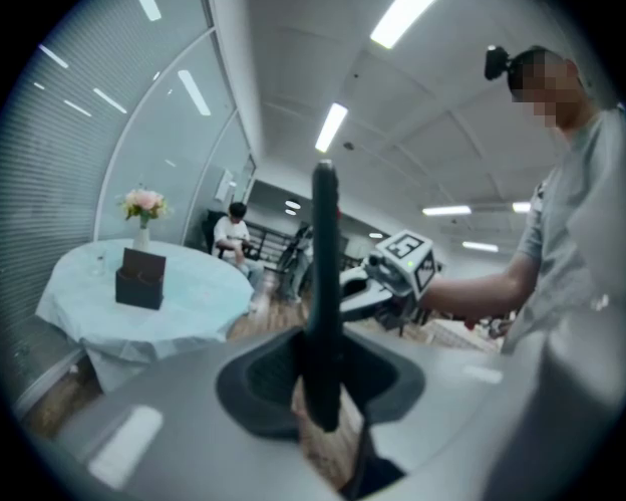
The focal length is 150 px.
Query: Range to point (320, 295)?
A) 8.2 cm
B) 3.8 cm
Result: A)
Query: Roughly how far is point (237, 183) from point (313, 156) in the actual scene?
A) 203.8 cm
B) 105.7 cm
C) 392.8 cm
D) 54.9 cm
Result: A)
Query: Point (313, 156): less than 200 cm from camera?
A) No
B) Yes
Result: A)
